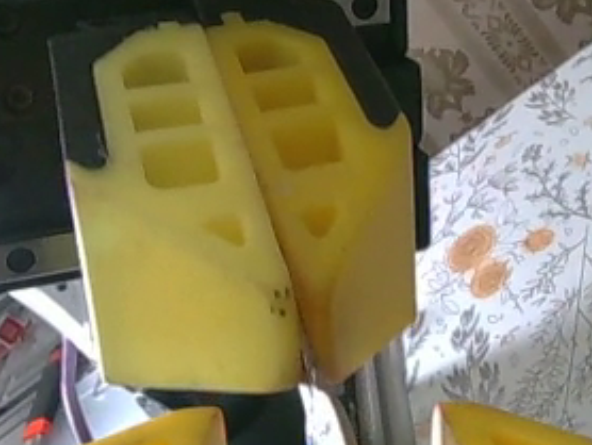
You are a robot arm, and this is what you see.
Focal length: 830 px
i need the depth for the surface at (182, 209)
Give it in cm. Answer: ~10.9 cm
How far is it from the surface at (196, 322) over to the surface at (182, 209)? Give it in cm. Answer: ~1.4 cm
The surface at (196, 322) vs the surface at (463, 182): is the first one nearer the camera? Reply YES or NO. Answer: YES
